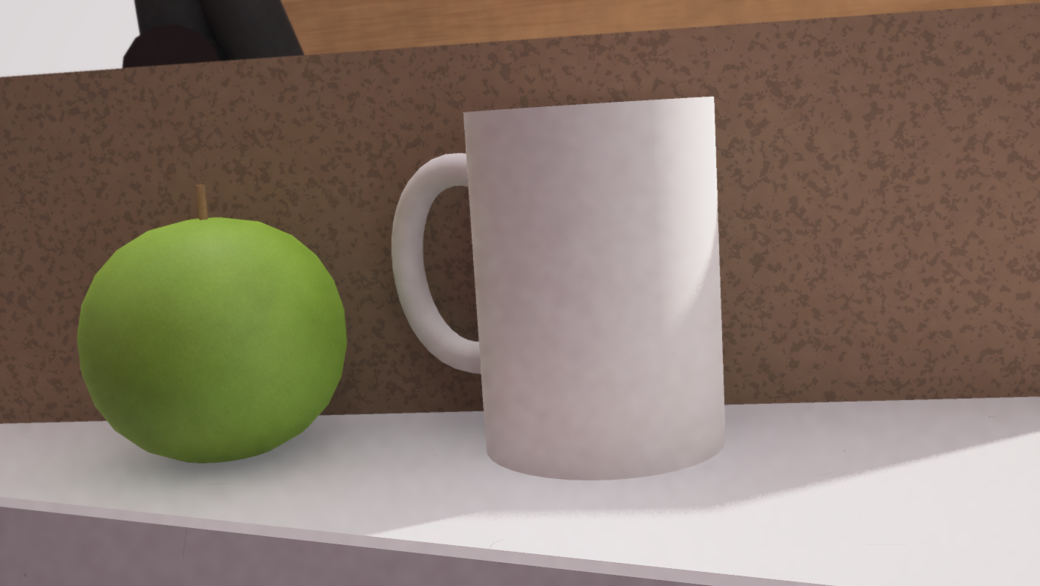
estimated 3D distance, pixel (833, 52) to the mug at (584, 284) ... 4.7 inches
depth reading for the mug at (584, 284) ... 11.5 inches
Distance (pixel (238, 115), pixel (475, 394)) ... 4.7 inches
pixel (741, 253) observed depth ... 14.1 inches
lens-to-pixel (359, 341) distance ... 14.9 inches
